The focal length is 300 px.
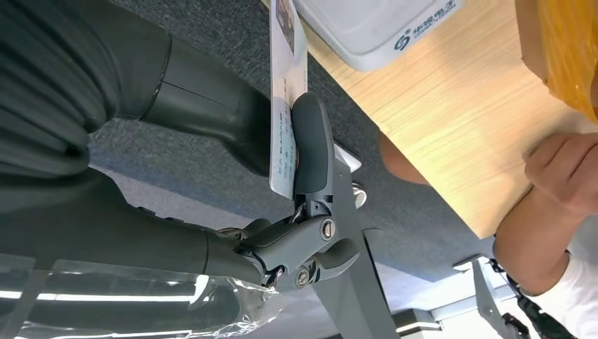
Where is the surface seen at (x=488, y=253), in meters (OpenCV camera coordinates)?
(1.964, 0.824, 3.110)

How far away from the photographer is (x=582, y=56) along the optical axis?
0.525ft

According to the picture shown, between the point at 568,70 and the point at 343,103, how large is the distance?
1.053m

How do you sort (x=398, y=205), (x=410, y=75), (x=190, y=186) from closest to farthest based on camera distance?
(x=410, y=75)
(x=190, y=186)
(x=398, y=205)

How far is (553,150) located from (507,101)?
95 millimetres

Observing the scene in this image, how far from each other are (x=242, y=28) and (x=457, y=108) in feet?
2.647

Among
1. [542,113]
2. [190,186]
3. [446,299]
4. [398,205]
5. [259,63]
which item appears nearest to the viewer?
[542,113]

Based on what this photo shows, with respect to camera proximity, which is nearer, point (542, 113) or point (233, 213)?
point (542, 113)

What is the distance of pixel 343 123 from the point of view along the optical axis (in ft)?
4.237

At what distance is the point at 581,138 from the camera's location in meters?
0.290

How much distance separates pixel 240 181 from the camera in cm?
147.3

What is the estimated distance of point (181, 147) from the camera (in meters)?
1.228

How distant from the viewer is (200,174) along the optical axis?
1382mm

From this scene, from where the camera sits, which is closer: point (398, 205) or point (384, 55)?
point (384, 55)

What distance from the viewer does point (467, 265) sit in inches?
130.01

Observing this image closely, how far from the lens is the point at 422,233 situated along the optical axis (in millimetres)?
2377

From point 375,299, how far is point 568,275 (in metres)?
0.643

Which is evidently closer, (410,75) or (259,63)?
(410,75)

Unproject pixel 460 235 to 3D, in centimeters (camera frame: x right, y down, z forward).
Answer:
(138.3, 52.8, 256.7)

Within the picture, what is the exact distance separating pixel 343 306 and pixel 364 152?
0.729 meters

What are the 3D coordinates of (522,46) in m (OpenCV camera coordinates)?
(0.164, -0.092, 0.219)

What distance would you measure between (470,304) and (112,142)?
5.176 m

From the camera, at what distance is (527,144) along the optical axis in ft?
1.068
